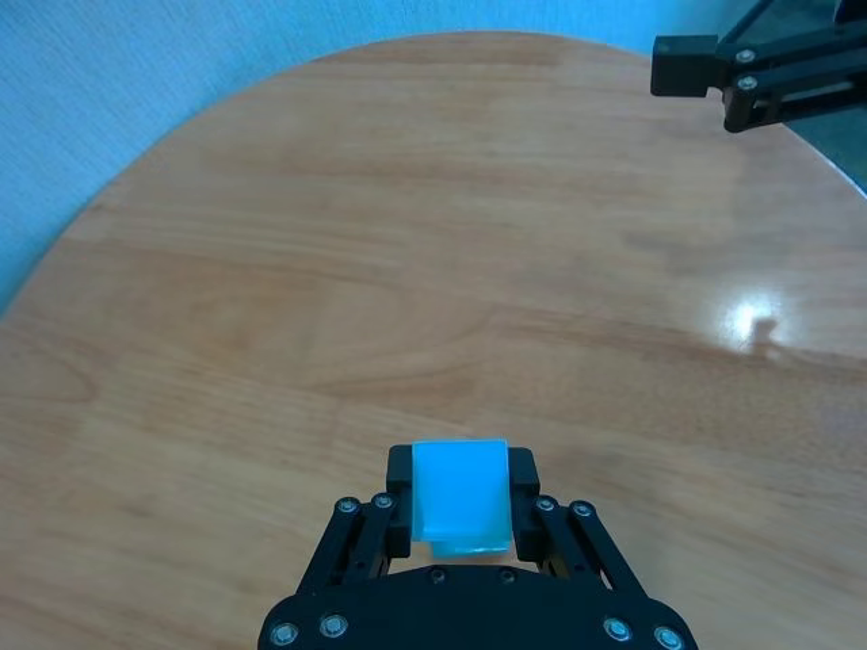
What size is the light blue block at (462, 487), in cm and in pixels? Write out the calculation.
Physical span ≈ 3.3 cm
Opposite edges: (462, 440), (462, 554)
Span in pixels = 554 − 440 = 114 px
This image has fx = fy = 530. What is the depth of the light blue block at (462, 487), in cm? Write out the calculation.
Distance = focal length × physical span ÷ span in pixels = 530 × 3.3 ÷ 114 = 15.3 cm
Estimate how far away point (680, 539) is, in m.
0.246
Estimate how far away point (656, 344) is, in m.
0.287
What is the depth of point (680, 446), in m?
0.263
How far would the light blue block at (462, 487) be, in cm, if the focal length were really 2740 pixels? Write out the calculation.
Distance = focal length × physical span ÷ span in pixels = 2740 × 3.3 ÷ 114 = 79.3 cm
